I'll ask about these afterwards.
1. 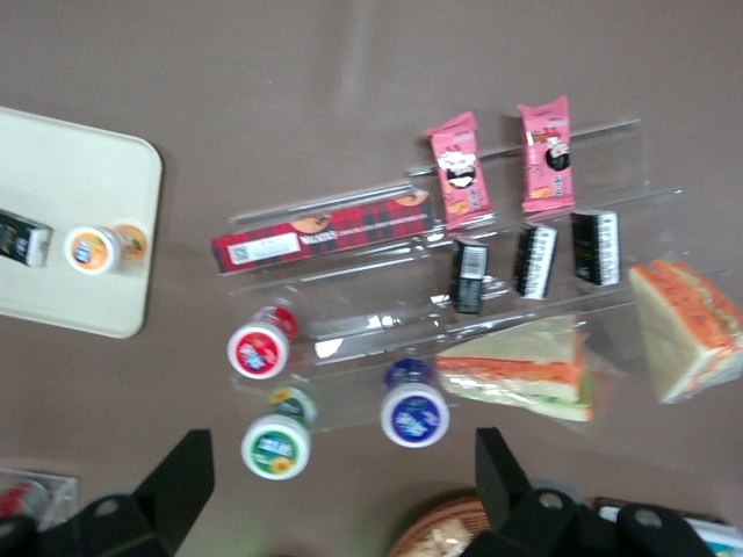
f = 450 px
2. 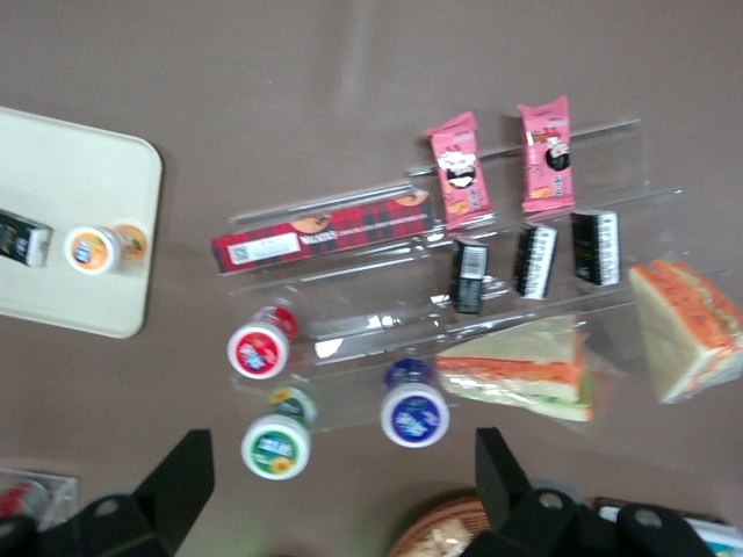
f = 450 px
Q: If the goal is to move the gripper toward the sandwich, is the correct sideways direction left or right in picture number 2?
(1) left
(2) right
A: (2)
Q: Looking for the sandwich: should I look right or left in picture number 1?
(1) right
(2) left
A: (1)
